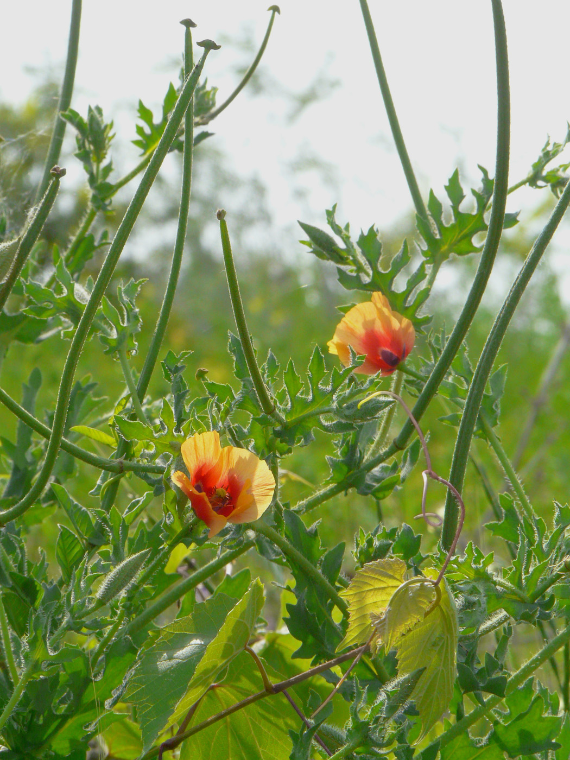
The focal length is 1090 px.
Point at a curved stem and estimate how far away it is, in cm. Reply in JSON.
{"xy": [175, 264], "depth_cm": 44.4}
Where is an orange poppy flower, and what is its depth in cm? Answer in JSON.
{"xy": [223, 482], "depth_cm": 38.4}
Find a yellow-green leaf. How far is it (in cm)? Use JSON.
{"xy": [432, 657], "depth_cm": 37.4}
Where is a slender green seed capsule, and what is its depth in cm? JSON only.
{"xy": [121, 577], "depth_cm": 38.3}
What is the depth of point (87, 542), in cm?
43.8
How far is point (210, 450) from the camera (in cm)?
38.2
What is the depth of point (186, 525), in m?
0.383
